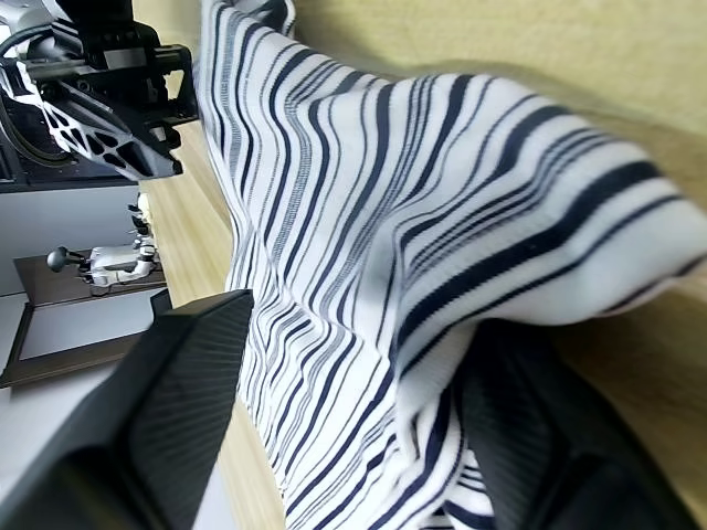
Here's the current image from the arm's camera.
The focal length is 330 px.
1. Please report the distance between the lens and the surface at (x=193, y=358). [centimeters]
6.5 cm
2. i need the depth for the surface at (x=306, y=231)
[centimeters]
13.0 cm
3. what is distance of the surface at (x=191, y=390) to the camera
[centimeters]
6.4 cm
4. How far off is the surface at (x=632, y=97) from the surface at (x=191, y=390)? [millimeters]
99 mm
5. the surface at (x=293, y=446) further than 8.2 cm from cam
yes
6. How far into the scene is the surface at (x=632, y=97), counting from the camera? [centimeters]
6.1 cm
